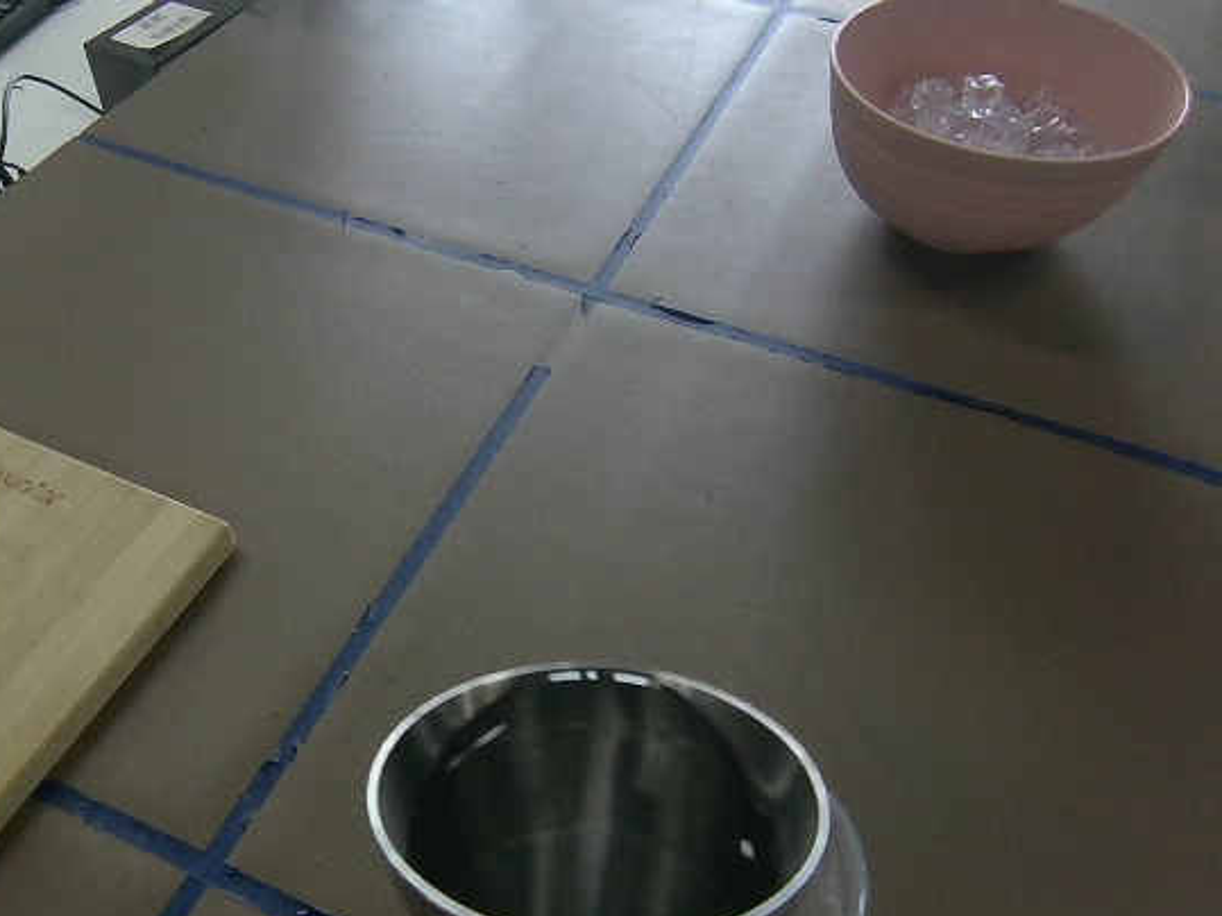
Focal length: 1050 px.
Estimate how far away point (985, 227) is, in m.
0.586
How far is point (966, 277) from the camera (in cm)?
63.3
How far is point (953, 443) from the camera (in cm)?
55.2
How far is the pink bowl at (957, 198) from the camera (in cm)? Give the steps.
True span: about 18.4 cm
Opposite edges: (833, 125), (1180, 125)
Apparent span = 1180 - 833 = 347 px
Distance = focal length * true span / apparent span = 1050 * 18.4 / 347 = 55.7 cm
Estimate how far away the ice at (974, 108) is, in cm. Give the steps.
True span: about 11.4 cm
Opposite edges: (903, 91), (1088, 136)
Apparent span = sqrt((1088 - 903)^2 + (136 - 91)^2) = 190 px
Distance = focal length * true span / apparent span = 1050 * 11.4 / 190 = 63.0 cm
